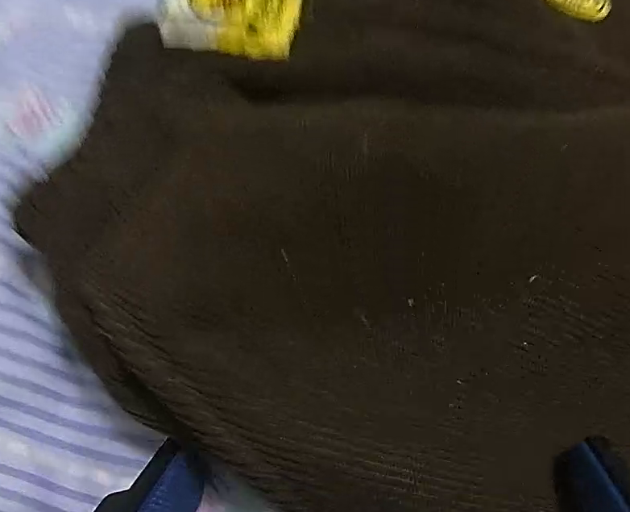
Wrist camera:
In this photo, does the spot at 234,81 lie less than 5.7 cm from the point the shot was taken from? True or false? False
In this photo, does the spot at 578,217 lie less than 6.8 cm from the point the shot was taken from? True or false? False
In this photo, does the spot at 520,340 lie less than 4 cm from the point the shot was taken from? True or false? False
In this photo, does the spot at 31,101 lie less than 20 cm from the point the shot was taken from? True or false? True
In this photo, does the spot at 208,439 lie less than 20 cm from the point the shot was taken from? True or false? True
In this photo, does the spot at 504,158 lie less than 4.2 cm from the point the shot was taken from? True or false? False
